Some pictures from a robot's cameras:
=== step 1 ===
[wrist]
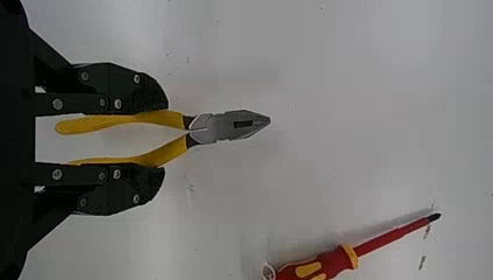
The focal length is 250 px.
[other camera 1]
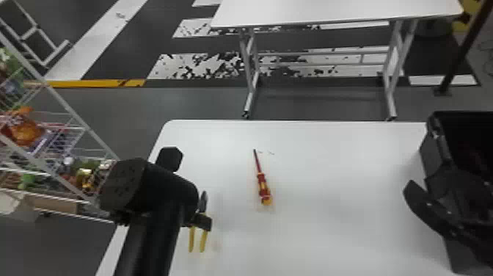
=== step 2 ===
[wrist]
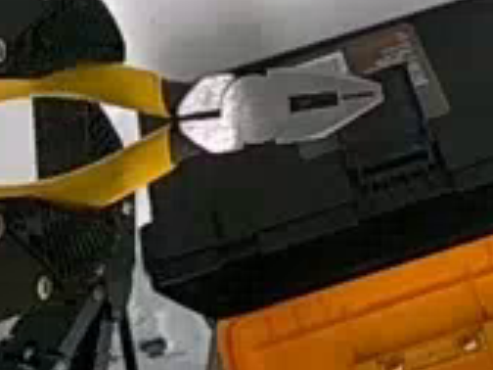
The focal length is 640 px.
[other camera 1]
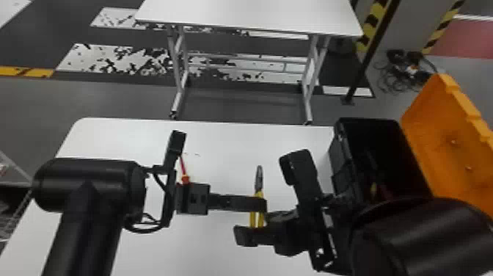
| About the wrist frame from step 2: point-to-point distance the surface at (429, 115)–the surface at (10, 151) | 32.3 centimeters. |
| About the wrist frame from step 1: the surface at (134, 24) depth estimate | 21.7 centimeters. |
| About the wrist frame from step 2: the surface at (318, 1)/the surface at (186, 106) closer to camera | The surface at (186, 106). |
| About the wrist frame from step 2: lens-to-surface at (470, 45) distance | 44.0 centimeters. |
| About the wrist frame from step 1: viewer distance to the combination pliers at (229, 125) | 18.0 centimeters. |
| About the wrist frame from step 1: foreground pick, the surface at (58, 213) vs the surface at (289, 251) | The surface at (58, 213). |
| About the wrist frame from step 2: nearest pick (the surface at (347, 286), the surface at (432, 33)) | The surface at (432, 33). |
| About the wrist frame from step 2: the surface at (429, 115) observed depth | 42.4 centimeters. |
